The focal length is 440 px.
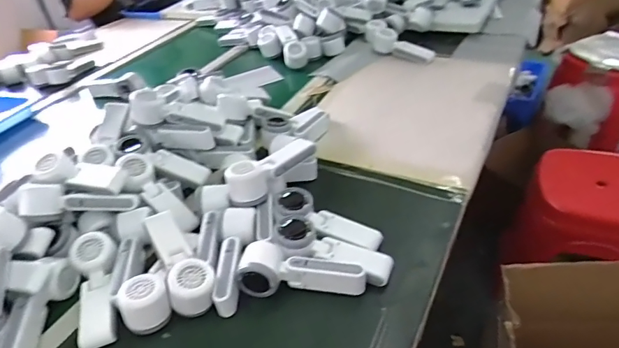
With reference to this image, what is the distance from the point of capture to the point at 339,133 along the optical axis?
0.939 meters

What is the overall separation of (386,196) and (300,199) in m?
0.286

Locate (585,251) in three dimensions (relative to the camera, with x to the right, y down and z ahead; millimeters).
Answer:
(648, 183, 1026)

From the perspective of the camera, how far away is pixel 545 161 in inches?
44.64

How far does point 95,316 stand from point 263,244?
231mm

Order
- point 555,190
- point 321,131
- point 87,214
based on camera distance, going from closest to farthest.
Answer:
1. point 87,214
2. point 321,131
3. point 555,190

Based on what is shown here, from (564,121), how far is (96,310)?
5.190ft

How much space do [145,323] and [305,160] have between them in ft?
1.154

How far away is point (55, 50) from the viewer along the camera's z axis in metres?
1.439

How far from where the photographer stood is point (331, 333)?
53.7cm

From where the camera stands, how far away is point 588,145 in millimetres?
1525

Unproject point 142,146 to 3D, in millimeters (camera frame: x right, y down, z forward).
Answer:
(-293, -48, 766)

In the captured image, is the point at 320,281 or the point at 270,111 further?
the point at 270,111

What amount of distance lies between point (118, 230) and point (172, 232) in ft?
0.306

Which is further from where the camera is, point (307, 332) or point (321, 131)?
point (321, 131)

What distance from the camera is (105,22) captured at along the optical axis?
72.69 inches

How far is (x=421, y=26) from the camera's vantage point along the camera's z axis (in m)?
1.193

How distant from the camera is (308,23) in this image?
1208mm

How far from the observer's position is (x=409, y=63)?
3.911 ft

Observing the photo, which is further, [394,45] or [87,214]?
[394,45]

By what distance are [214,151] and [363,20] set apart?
2.180 feet

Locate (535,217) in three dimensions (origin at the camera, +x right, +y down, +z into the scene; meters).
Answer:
(0.576, 0.111, 1.116)

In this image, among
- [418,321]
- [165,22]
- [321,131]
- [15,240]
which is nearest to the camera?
[418,321]
